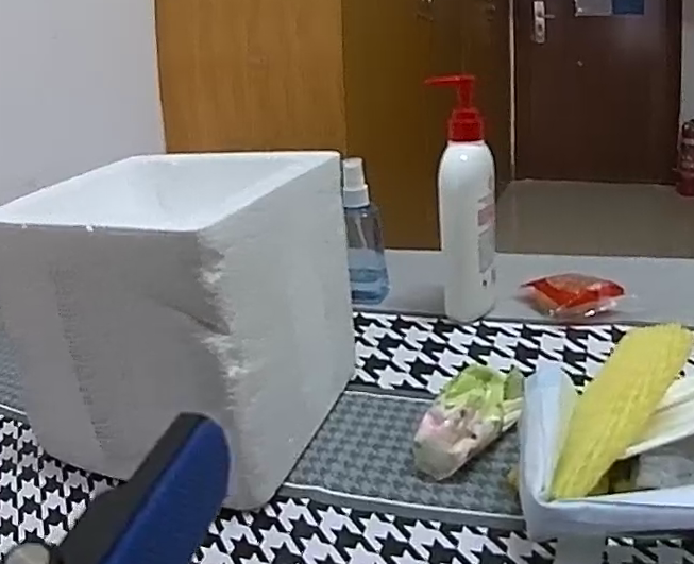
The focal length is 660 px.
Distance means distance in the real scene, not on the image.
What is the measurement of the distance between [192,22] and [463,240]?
1.446 metres

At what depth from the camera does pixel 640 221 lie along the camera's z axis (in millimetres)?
3039

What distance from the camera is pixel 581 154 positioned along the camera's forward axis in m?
3.762

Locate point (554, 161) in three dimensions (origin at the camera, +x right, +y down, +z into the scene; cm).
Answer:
(127.4, -74.5, 384.6)

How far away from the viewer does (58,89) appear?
1.430 m

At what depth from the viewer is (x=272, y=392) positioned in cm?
34.6

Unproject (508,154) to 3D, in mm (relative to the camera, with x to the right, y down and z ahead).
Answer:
(960, -767, 3775)

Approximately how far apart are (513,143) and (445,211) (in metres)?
3.619

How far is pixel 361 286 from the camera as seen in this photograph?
0.594m

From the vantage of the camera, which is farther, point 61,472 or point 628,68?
point 628,68

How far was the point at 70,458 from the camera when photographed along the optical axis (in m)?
0.382

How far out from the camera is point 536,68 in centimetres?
368.2

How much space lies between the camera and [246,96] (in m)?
1.690

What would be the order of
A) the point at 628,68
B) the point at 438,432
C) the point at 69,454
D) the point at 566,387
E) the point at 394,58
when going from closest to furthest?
1. the point at 566,387
2. the point at 438,432
3. the point at 69,454
4. the point at 394,58
5. the point at 628,68

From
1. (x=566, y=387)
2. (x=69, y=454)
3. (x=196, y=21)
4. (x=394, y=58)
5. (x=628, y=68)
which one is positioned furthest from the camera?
(x=628, y=68)

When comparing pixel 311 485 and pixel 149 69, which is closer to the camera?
pixel 311 485

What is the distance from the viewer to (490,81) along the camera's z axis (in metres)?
3.253

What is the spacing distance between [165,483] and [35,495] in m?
0.332

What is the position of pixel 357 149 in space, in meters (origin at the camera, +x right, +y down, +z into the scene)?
(0.023, -0.347, 1.693)

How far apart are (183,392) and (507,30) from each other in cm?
377.5

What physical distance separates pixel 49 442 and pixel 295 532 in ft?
0.592

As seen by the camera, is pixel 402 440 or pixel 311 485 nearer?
pixel 311 485

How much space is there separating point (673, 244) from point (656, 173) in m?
1.134
